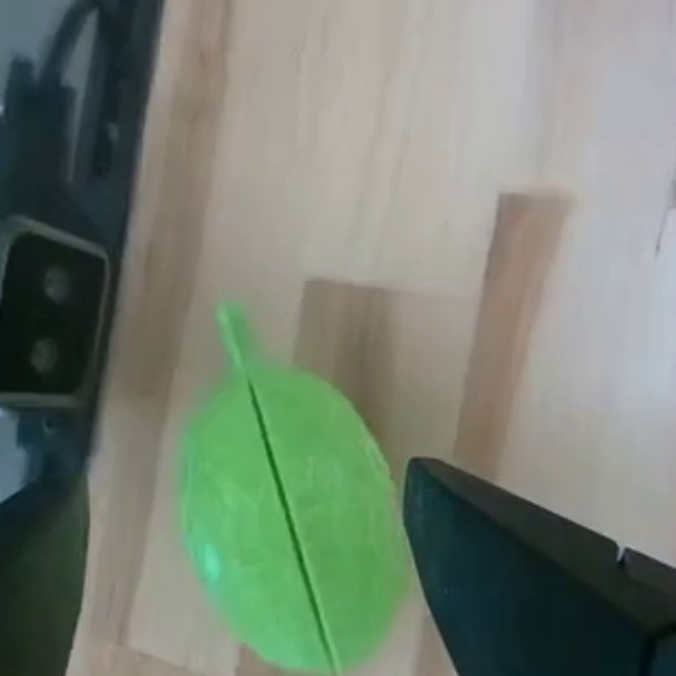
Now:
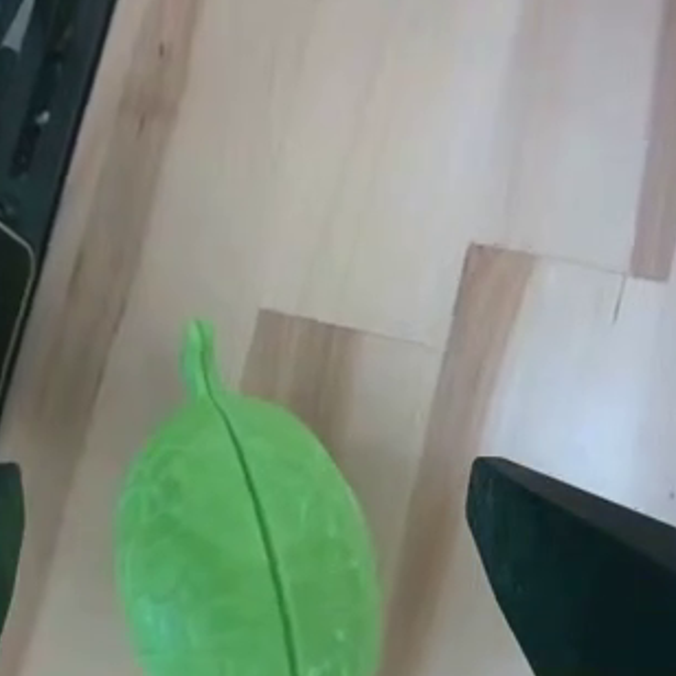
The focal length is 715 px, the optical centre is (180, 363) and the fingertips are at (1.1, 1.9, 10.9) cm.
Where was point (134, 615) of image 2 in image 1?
[198, 553]
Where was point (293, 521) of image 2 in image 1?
[301, 476]
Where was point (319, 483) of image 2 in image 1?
[333, 440]
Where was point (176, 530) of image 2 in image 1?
[212, 484]
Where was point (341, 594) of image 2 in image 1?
[350, 531]
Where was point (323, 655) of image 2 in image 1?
[335, 584]
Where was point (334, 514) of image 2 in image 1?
[344, 467]
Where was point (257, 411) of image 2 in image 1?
[284, 380]
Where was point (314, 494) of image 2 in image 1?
[325, 452]
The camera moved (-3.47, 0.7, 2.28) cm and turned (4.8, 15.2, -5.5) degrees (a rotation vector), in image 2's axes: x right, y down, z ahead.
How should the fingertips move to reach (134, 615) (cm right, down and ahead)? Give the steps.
Match in image 1: (198, 553)
Lens distortion: small
Without the rotation = (198, 553) rotated by (-4.8, -15.2, 5.5) degrees = (-20, 618)
Shift in x = -20 - 134 = -154 px
Pixels from centre = -20 - 180 = -200 px
Depth = (focal length * move right - pixels from centre * move ahead) / shift = (715 * (-3.47) - (-200) * 2.28) / (-154) = (-2481.05 - (-456)) / (-154) = -2025.05 / (-154) = 13.1 cm
Right of the camera = (x - centre x) * depth / focal length = (134 - 180) * 13.1 / 715 = -0.8 cm
Down from the camera = (y - centre y) * depth / focal length = (615 - 363) * 13.1 / 715 = 4.6 cm
From the fingertips = (right, down, depth) - fingertips = (-0.8, 4.6, 13.1) - (1.1, 1.9, 10.9) = (-1.9, 2.7, 2.2) cm
Is that point where the fingertips would close? no
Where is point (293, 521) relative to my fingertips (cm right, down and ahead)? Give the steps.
Match in image 1: (301, 476)
Lens distortion: small
Without the rotation = (301, 476) rotated by (-4.8, -15.2, 5.5) degrees = (96, 540)
Shift in x = 96 - 293 = -197 px
Pixels from centre = 96 - 180 = -84 px
Depth = (focal length * move right - pixels from centre * move ahead) / shift = (715 * (-3.47) - (-84) * 2.28) / (-197) = (-2481.05 - (-191.52)) / (-197) = -2289.53 / (-197) = 11.6 cm
Right of the camera = (x - centre x) * depth / focal length = (293 - 180) * 11.6 / 715 = 1.8 cm
Down from the camera = (y - centre y) * depth / focal length = (521 - 363) * 11.6 / 715 = 2.6 cm
From the fingertips = (right, down, depth) - fingertips = (1.8, 2.6, 11.6) - (1.1, 1.9, 10.9) = (0.7, 0.7, 0.7) cm
Is that point where the fingertips would close? yes
